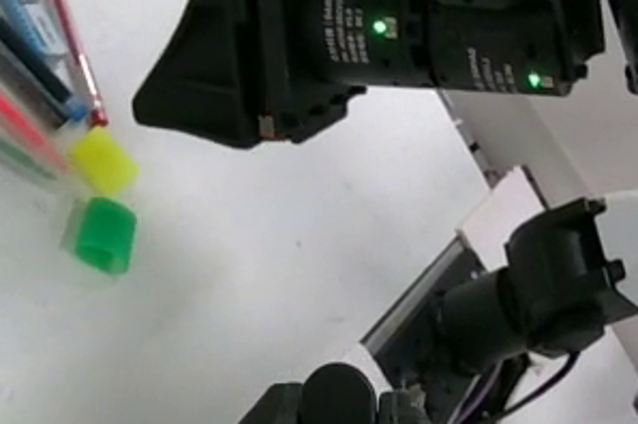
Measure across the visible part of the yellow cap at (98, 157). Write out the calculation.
Physical size ≈ 3.2 cm
Edges: (81, 137), (123, 188)
Size in pixels = √((123 − 81)² + (188 − 137)²) = 66 px
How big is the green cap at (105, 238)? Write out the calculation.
Physical size ≈ 3.3 cm
Edges: (98, 268), (115, 202)
Size in pixels = √((115 − 98)² + (268 − 202)²) = 68 px
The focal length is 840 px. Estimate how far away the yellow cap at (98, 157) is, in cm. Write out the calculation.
Distance = focal length × physical size ÷ size in pixels = 840 × 3.2 ÷ 66 = 40.7 cm
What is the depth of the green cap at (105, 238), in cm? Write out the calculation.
Distance = focal length × physical size ÷ size in pixels = 840 × 3.3 ÷ 68 = 40.8 cm
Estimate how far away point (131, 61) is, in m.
0.469
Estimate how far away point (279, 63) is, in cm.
32.4
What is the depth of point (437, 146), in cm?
74.5
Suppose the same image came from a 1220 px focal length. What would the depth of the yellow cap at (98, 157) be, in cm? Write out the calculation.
Distance = focal length × physical size ÷ size in pixels = 1220 × 3.2 ÷ 66 = 59.2 cm
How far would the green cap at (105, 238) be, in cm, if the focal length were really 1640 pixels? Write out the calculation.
Distance = focal length × physical size ÷ size in pixels = 1640 × 3.3 ÷ 68 = 79.6 cm
